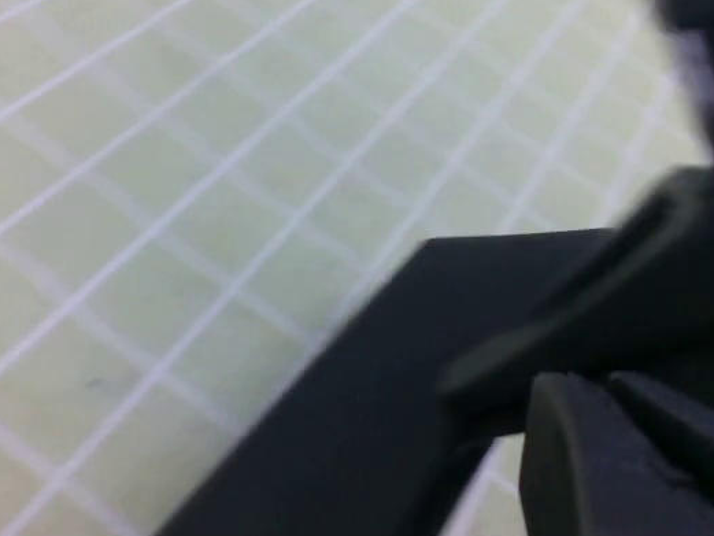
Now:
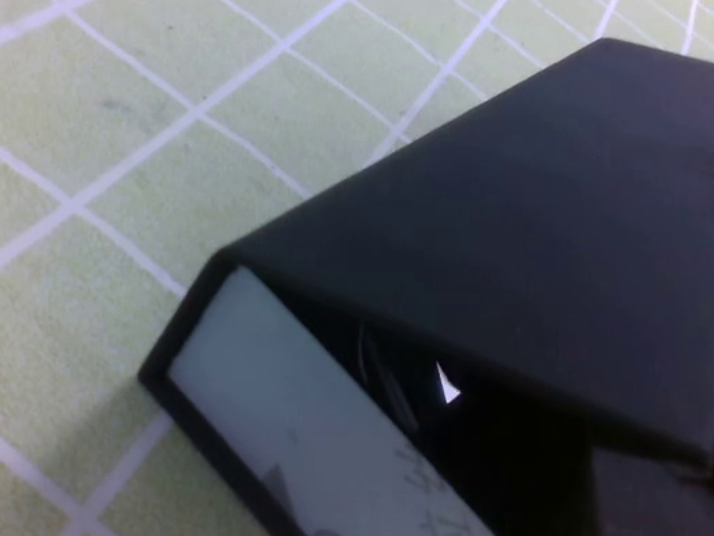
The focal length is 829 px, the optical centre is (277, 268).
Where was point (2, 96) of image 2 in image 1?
[58, 388]
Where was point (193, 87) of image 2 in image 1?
[187, 343]
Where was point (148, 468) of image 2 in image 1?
out of view
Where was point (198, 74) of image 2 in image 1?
[190, 331]
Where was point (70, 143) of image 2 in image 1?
[101, 414]
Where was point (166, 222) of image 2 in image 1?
[162, 464]
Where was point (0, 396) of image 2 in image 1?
out of view
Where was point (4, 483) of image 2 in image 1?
out of view
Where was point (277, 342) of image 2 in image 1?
out of view
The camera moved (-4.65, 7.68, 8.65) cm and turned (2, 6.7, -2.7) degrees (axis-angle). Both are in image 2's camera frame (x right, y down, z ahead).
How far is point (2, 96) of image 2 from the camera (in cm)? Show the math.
Match in image 1: (58, 388)
Lens distortion: small
Corrected for the turn = (58, 388) rotated by (-2, -6.7, 2.7) degrees = (-58, 410)
Parallax in y = 410 − 96 = 314 px
Pixels from centre = 410 − 268 = 142 px
Depth = (focal length × move down − pixels from centre × move ahead) ÷ parallax = (829 × 7.68 − 142 × 8.65) ÷ 314 = (6366.72 − 1228.3) ÷ 314 = 5138.42 ÷ 314 = 16.4 cm
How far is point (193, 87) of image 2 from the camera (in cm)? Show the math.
Match in image 1: (187, 343)
Lens distortion: small
Corrected for the turn = (187, 343) rotated by (-2, -6.7, 2.7) degrees = (82, 367)
Parallax in y = 367 − 87 = 280 px
Pixels from centre = 367 − 268 = 99 px
Depth = (focal length × move down − pixels from centre × move ahead) ÷ parallax = (829 × 7.68 − 99 × 8.65) ÷ 280 = (6366.72 − 856.35) ÷ 280 = 5510.37 ÷ 280 = 19.7 cm
